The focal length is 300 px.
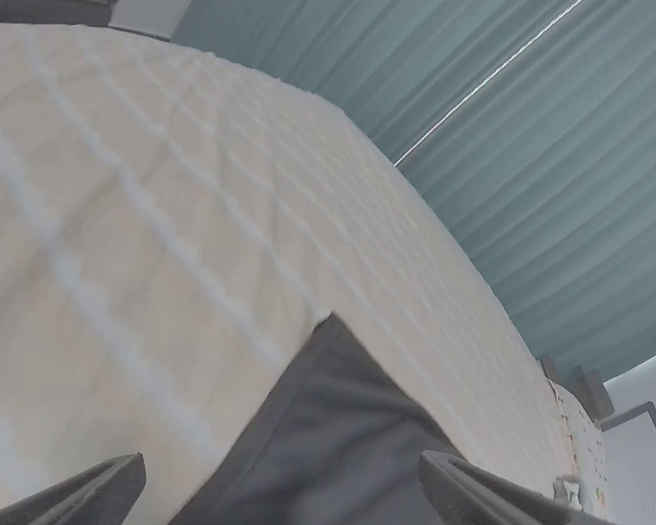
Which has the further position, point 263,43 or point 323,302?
point 263,43

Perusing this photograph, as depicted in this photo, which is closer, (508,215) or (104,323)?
(104,323)

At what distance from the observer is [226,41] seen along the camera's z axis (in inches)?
61.66

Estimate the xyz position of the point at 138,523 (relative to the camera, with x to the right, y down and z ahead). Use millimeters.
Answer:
(-77, 108, 79)

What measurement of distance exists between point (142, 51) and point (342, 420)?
0.552 metres

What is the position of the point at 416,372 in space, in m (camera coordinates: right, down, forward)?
(0.102, 0.120, 0.319)

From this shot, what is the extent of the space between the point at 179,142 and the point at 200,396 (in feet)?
0.814

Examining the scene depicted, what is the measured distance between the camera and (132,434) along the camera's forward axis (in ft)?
0.338

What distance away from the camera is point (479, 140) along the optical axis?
1.304 meters

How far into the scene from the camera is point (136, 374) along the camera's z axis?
12.2 centimetres

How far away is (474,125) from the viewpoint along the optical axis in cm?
129.1

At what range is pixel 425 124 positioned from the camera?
1371 mm

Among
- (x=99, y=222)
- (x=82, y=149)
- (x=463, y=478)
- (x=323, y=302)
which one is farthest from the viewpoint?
(x=323, y=302)

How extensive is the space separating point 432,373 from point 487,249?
1293 mm

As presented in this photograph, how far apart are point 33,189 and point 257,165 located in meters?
0.248

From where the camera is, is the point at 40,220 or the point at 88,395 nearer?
the point at 88,395

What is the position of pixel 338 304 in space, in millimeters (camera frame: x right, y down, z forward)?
(11, 40, 287)

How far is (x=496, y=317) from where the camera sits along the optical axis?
0.911m

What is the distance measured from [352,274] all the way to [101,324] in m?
0.263

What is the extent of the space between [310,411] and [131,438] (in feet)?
0.360

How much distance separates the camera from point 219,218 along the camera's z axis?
0.789ft

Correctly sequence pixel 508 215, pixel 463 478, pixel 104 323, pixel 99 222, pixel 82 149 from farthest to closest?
pixel 508 215 > pixel 82 149 > pixel 99 222 > pixel 104 323 > pixel 463 478

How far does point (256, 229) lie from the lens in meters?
0.266
